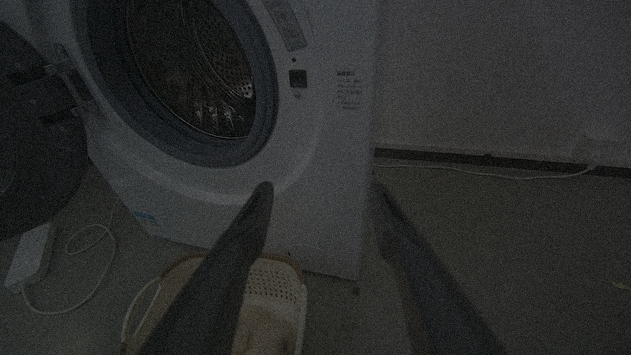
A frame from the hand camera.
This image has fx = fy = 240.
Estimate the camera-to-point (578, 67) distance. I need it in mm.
618 millimetres.
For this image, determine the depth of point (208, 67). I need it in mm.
601 millimetres.
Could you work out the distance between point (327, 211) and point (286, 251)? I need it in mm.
182 millimetres.
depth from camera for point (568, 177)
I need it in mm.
777 millimetres.
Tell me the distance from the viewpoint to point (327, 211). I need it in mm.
422 millimetres.
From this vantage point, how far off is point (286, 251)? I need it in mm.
541 millimetres.
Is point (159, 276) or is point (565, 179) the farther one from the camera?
Point (565, 179).
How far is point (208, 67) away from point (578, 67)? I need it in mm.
993 millimetres.
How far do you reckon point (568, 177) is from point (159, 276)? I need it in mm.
1222 millimetres.
